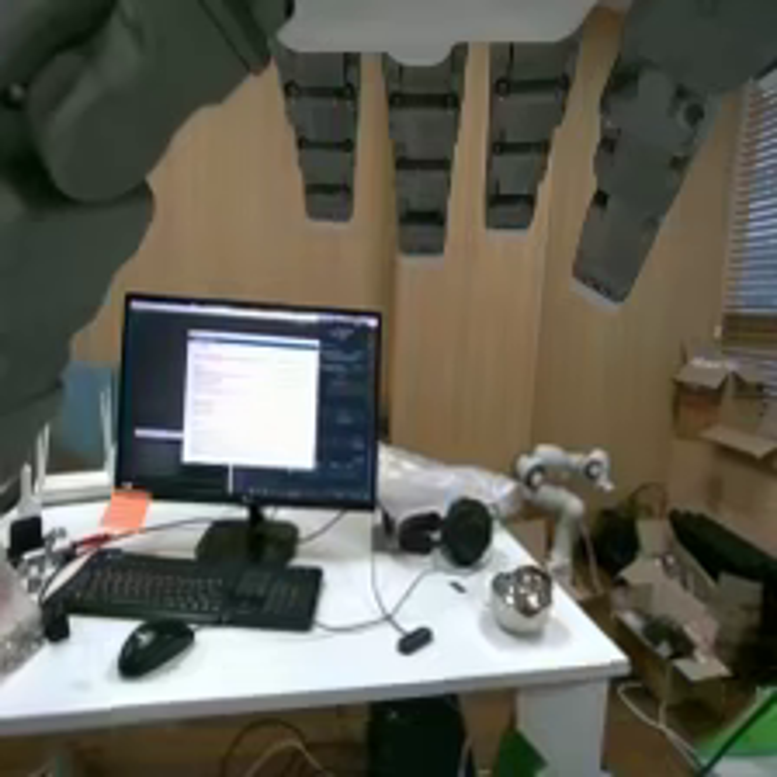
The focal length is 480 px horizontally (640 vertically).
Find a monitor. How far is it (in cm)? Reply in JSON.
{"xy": [251, 407], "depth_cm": 100.8}
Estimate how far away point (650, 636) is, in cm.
193.4
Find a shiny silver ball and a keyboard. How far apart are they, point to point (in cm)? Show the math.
Shiny silver ball: pixel (518, 598), depth ≈ 84.7 cm
Keyboard: pixel (195, 591), depth ≈ 84.2 cm
Offset across the image ≈ 57.5 cm
Depth offset = 84.7 - 84.2 = 0.5 cm
Distance = sqrt(offset across the image^2 + depth offset^2) = sqrt(57.5^2 + 0.5^2) = 57.5 cm
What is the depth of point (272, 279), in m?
2.681
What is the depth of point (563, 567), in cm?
274.5
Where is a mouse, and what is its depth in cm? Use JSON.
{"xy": [157, 646], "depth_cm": 69.0}
